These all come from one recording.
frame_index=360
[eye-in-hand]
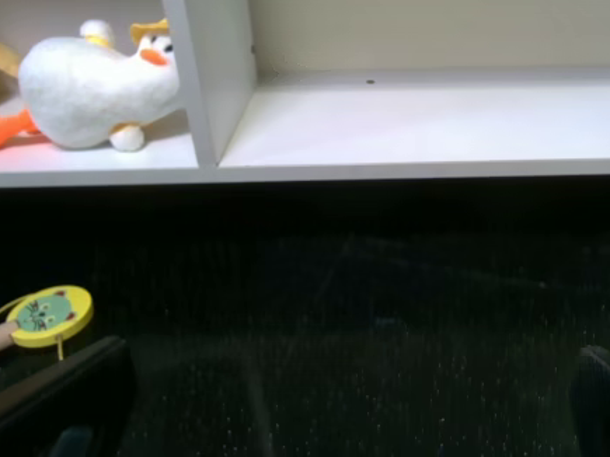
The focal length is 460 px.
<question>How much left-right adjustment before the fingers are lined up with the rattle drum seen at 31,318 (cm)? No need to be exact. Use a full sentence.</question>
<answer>The left-right offset of the rattle drum seen at 31,318 with respect to the end effector is 21 centimetres left.</answer>
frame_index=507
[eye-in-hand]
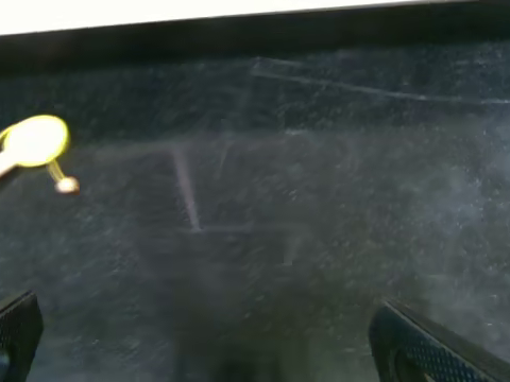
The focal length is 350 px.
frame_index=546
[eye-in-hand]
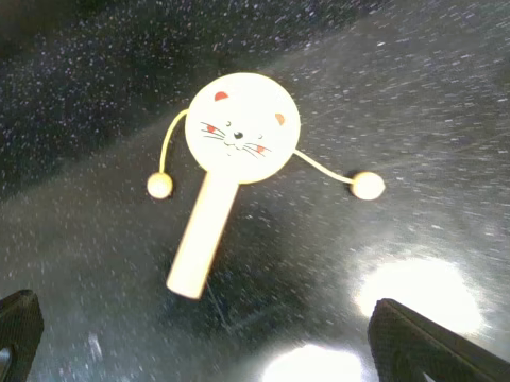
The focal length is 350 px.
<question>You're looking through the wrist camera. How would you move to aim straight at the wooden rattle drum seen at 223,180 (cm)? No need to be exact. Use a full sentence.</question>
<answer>The planar move that aligns the end effector with the wooden rattle drum seen at 223,180 is 1 centimetre right and 1 centimetre up.</answer>
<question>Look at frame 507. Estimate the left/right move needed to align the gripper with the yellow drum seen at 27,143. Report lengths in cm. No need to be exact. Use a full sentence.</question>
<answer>Taken left-right from the claw, the yellow drum seen at 27,143 is located 15 centimetres left.</answer>
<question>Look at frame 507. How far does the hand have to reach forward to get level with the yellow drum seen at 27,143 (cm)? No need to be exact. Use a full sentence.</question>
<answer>Depth-wise, along the approach, the yellow drum seen at 27,143 lies in front of the fingers by 20 centimetres.</answer>
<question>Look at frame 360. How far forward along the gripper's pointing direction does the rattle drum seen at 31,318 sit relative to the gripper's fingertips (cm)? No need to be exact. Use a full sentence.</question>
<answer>Depth-wise, along the approach, the rattle drum seen at 31,318 lies in front of the fingers by 15 centimetres.</answer>
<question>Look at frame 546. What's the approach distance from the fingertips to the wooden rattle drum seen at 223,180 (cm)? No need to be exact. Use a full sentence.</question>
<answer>Moving straight along its axis, the tool tip reaches the level of the wooden rattle drum seen at 223,180 after 6 centimetres.</answer>
